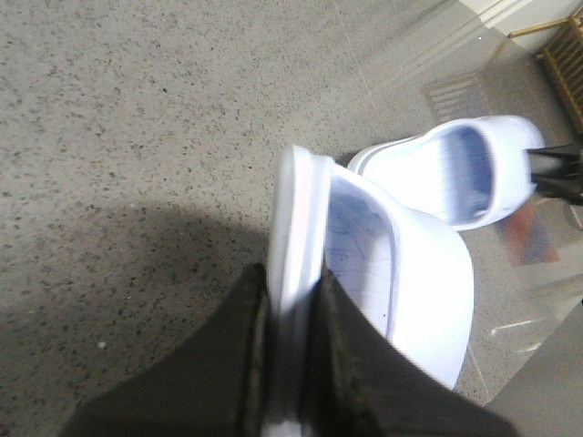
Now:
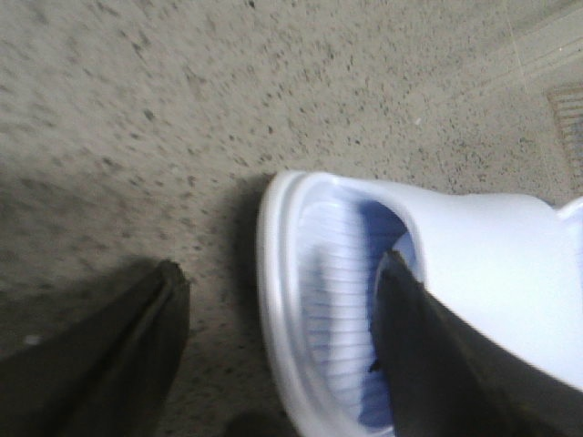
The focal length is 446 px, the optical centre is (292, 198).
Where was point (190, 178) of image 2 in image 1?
[143, 209]
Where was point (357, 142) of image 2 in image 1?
[250, 167]
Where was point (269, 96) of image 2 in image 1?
[185, 148]
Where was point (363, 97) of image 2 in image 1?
[250, 136]
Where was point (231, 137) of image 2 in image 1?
[165, 179]
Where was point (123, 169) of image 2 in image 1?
[103, 210]
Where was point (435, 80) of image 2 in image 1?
[301, 114]
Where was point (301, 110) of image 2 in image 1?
[208, 153]
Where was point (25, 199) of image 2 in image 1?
[53, 235]
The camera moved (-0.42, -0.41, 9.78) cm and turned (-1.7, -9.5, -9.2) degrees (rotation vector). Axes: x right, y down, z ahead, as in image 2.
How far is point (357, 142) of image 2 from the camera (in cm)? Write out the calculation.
In image 1: (250, 167)
Lens distortion: small
With the camera's turn undone = (250, 167) rotated by (1.7, 9.5, 9.2) degrees = (330, 153)
Disparity in x = 330 - 357 = -27 px
Pixels from centre = 330 - 292 = 38 px
Depth = (focal length * move right - pixels from centre * move ahead) / disparity = (446 * (-0.42) - 38 * 9.78) / (-27) = (-187.32 - 371.64) / (-27) = -558.96 / (-27) = 20.7 cm
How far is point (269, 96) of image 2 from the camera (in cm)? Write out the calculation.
In image 1: (185, 148)
Lens distortion: small
With the camera's turn undone = (185, 148) rotated by (1.7, 9.5, 9.2) degrees = (270, 126)
Disparity in y = 126 - 96 = 30 px
Pixels from centre = 126 - 198 = -72 px
Depth = (focal length * move down - pixels from centre * move ahead) / disparity = (446 * (-0.41) - (-72) * 9.78) / 30 = (-182.86 - (-704.16)) / 30 = 521.3 / 30 = 17.4 cm
